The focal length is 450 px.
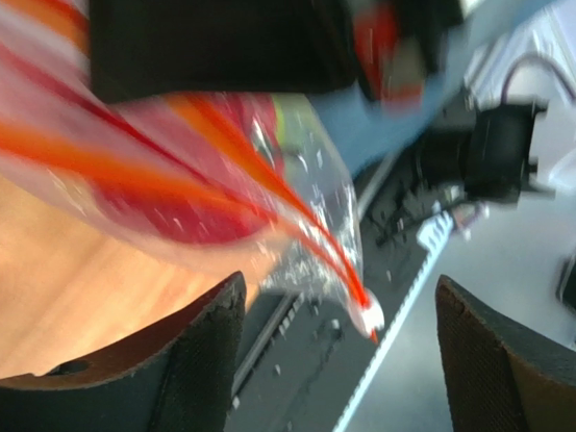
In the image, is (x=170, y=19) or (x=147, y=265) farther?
(x=147, y=265)

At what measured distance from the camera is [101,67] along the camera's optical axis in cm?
12.2

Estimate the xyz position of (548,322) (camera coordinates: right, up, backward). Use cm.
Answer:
(39.2, -16.0, -62.8)

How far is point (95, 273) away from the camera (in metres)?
0.33

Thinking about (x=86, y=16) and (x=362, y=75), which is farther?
(x=86, y=16)

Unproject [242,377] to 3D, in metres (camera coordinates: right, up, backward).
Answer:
(-0.038, -0.139, -0.389)

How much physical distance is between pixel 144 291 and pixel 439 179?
0.957ft

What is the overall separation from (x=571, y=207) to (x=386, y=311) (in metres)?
0.39

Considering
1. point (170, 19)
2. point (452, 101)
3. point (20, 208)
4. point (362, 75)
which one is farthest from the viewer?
point (452, 101)

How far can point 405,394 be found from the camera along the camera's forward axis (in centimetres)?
48.3

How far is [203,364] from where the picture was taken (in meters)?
0.10

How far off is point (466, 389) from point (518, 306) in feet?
1.83

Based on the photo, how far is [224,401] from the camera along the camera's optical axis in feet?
0.41

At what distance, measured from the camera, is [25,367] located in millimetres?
308

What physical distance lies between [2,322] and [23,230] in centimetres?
5.8

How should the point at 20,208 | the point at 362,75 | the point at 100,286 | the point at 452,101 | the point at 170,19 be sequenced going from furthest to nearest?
1. the point at 452,101
2. the point at 100,286
3. the point at 20,208
4. the point at 170,19
5. the point at 362,75

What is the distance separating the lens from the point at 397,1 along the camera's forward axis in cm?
6.9

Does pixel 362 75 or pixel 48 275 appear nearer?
pixel 362 75

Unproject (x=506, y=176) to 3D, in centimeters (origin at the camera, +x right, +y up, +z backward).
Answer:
(18.1, 3.3, -35.2)

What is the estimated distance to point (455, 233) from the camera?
505 millimetres

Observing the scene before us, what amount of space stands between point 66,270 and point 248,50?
26.3 centimetres

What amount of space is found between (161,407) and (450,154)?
0.39 metres

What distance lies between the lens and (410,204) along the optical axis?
45.7cm
